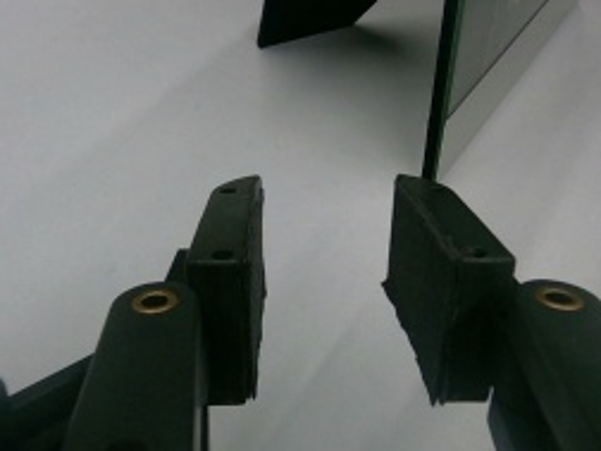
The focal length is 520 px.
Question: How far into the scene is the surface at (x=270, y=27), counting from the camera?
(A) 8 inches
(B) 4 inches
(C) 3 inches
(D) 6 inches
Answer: A

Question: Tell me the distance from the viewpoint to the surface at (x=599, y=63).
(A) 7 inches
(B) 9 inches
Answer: B

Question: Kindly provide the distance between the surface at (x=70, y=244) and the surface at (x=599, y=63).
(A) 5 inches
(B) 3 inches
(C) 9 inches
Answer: C

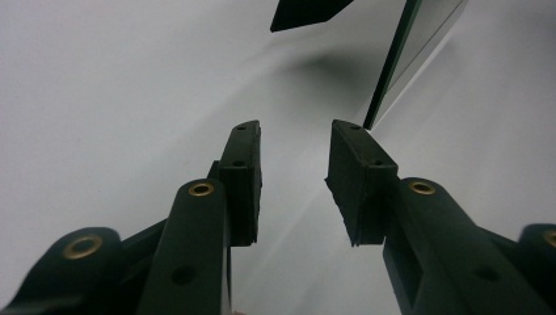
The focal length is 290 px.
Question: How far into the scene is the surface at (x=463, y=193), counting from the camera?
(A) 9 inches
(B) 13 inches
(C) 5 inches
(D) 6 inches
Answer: D

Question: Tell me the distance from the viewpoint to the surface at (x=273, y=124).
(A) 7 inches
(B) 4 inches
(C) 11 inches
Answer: A

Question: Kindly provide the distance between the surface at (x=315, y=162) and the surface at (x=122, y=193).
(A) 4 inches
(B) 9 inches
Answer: A

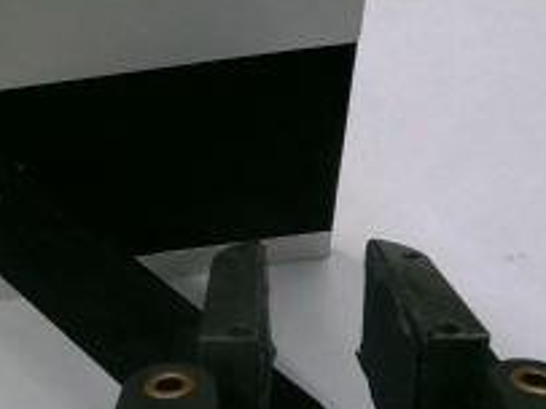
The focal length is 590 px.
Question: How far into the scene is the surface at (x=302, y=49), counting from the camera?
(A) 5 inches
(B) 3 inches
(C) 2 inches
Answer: A

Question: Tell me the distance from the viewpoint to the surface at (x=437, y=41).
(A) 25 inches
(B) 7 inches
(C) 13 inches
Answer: C

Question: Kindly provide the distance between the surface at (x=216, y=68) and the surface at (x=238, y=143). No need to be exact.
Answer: 1 inch.

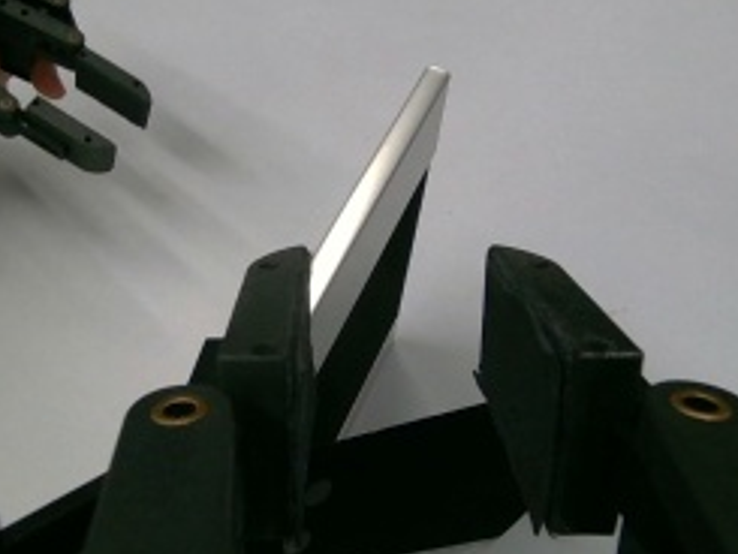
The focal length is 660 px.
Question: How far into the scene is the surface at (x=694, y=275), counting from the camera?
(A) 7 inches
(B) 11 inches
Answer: B

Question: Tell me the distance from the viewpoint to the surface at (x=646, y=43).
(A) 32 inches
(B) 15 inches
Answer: B

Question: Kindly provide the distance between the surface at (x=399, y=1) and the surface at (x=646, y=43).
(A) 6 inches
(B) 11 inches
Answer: A

